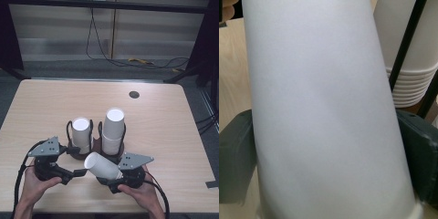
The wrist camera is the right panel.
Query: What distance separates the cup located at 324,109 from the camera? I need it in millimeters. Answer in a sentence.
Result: The depth of the cup located at 324,109 is 56mm.
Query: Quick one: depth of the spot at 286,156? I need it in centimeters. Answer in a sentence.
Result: The distance between the lens and the spot at 286,156 is 5.6cm.
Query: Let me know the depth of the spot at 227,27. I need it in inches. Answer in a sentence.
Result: Along the camera's viewing axis, the spot at 227,27 is 14.0in out.
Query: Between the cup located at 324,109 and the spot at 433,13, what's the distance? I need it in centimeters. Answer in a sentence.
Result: The direct distance between the cup located at 324,109 and the spot at 433,13 works out to 14.4cm.
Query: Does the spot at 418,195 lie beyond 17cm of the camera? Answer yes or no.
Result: no
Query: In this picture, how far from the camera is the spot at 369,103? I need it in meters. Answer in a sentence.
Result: The spot at 369,103 lies at roughly 0.060m from the camera.
